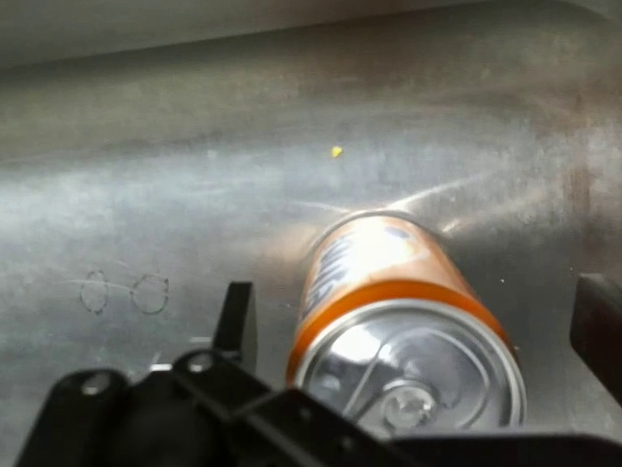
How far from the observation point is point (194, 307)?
228 mm

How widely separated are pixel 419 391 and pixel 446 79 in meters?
0.115

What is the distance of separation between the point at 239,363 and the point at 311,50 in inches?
4.89

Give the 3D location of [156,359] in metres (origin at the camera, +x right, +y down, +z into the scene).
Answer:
(-0.061, 0.050, 0.232)

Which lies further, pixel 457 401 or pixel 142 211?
pixel 142 211

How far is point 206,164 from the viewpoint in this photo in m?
0.218

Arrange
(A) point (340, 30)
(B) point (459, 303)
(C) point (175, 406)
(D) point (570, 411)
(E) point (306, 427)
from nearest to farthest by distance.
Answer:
(E) point (306, 427)
(C) point (175, 406)
(B) point (459, 303)
(A) point (340, 30)
(D) point (570, 411)

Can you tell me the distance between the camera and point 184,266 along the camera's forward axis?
0.739ft

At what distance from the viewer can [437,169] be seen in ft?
0.709

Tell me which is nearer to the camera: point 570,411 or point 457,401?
point 457,401

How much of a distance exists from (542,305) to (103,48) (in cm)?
17.7

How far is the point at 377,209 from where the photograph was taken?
220 millimetres

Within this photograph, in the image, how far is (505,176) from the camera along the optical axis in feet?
0.707

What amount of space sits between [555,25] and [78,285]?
0.638 ft

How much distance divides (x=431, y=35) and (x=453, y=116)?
0.029 metres

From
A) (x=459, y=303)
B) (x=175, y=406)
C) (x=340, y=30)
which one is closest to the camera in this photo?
(x=175, y=406)

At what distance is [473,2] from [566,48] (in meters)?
0.040

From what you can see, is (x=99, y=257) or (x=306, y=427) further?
(x=99, y=257)

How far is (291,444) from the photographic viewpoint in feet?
0.283

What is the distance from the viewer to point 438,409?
0.147 meters

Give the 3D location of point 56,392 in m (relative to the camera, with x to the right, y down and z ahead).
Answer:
(-0.046, 0.029, 0.106)

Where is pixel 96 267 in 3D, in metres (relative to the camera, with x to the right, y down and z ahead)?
(-0.082, 0.013, 0.226)

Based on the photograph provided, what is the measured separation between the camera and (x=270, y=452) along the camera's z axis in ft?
0.289
